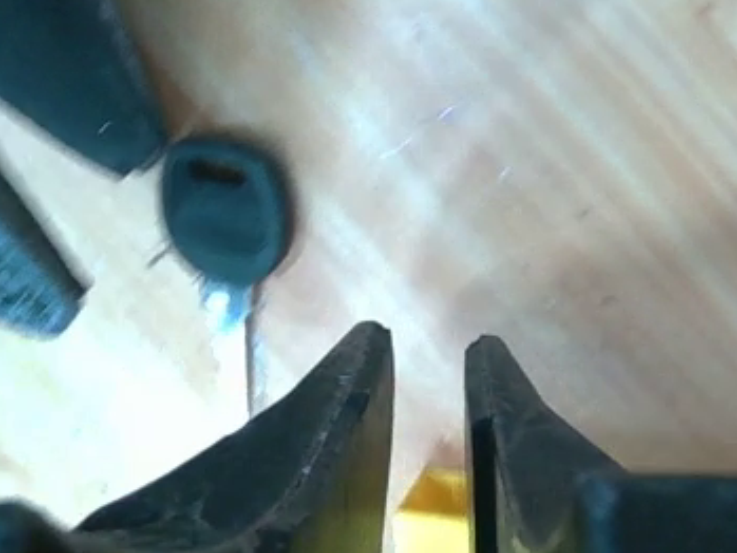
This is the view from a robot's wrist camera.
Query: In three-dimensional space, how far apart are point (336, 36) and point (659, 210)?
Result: 2.4 inches.
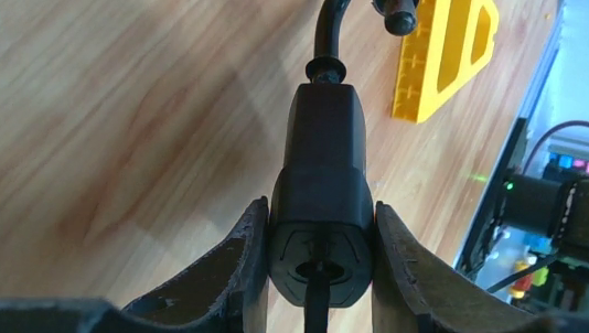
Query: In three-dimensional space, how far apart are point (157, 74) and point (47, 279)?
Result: 2.2 inches.
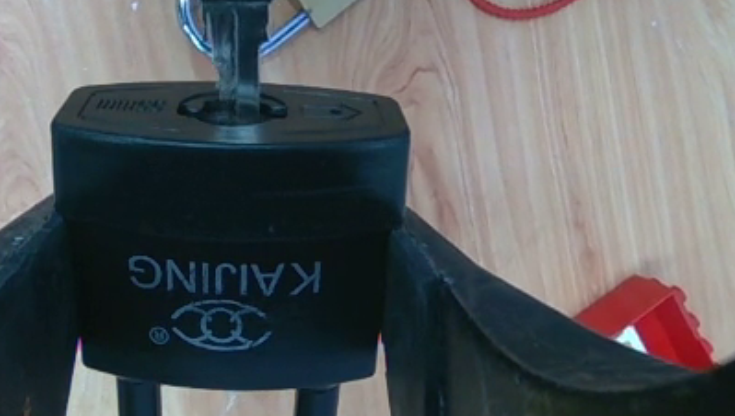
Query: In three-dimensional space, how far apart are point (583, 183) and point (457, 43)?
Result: 4.0 inches.
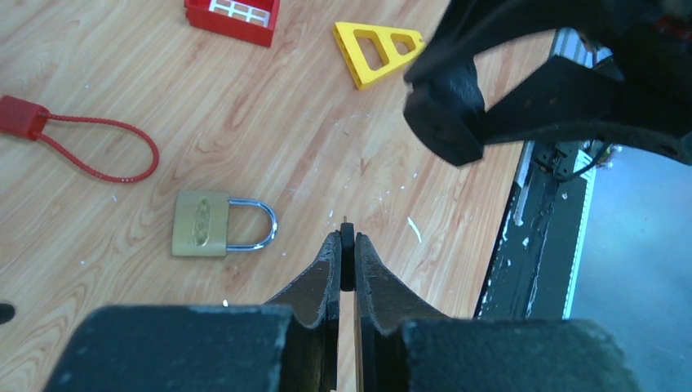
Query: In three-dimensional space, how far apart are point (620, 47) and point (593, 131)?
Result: 1.6 inches.
